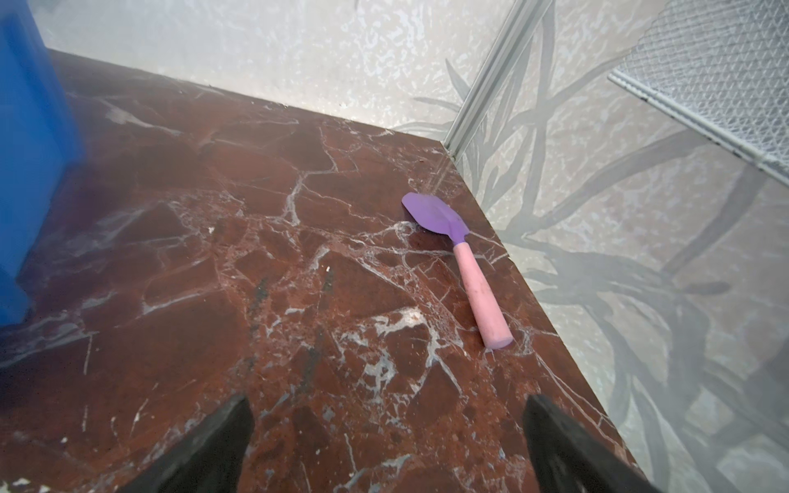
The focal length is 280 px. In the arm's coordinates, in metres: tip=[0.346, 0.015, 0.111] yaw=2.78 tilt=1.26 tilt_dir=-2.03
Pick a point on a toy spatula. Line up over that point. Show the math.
Toy spatula: pixel (434, 214)
Spot straight below the gripper: (329, 465)
Gap right in the picture ≈ 0.093 m
Gap up in the picture ≈ 0.233 m
Picture right, in the arm's axes = (cos(yaw), sin(yaw)) = (cos(2.78), sin(2.78)) = (-0.935, 0.354)
Picture up, in the arm's axes = (-sin(yaw), cos(yaw)) = (-0.354, -0.935)
Move = gap right × picture right + gap up × picture up = 0.093 × (-0.935, 0.354) + 0.233 × (-0.354, -0.935) = (-0.169, -0.185) m
New position = tip + move = (0.346, 0.015) + (-0.169, -0.185) = (0.177, -0.170) m
Length of the move = √((-0.169)² + (-0.185)²) = 0.251 m
Lined up already (within 0.02 m)? 0.251 ≥ 0.02, so no
